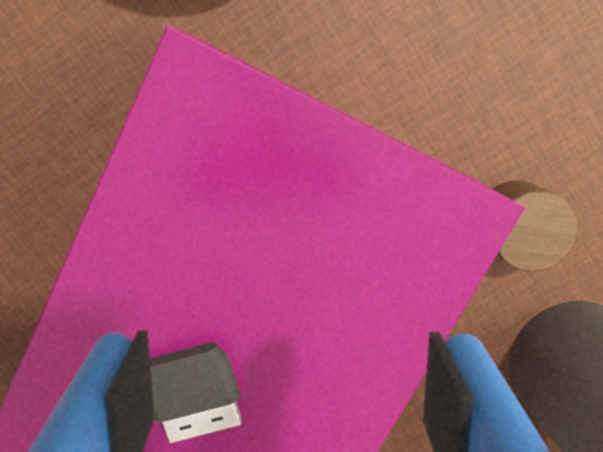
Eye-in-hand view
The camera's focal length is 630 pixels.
From this vantage point, how far off is the plug at [195, 391]? (Unit: cm)
24.5
Let me know the depth of the mug at [598, 382]. (Unit: cm)
26.4
I'd like the distance from the camera to the box at [263, 259]. (Unit: cm)
24.4
what is distance of the cylinder at [538, 227] to the camera
(Unit: cm)
28.6
The mug at [598, 382] to the box at [263, 259], how far? (Unit: cm)
14.8
If you measured straight from the plug at [195, 391] to the spot at [170, 151] with a ruler, what would you get? (Unit: cm)
9.3
Do you think the spot at [101, 227] or the spot at [34, 42] is closer to the camera?
spot at [101, 227]
